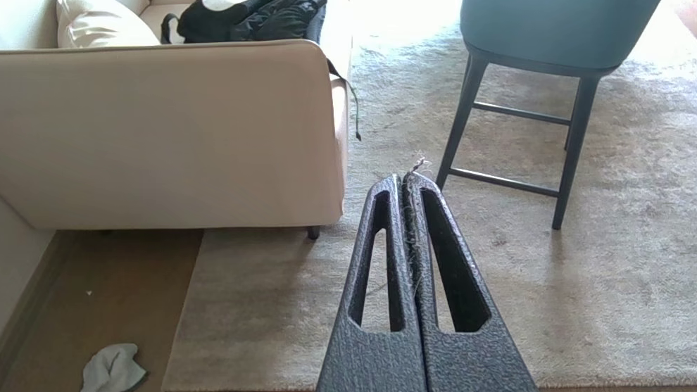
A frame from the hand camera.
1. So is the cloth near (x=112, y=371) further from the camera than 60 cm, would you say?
Yes.
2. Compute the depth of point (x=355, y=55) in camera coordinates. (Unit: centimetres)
198.6
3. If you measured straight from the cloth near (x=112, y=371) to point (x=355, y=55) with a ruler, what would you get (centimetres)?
148.8
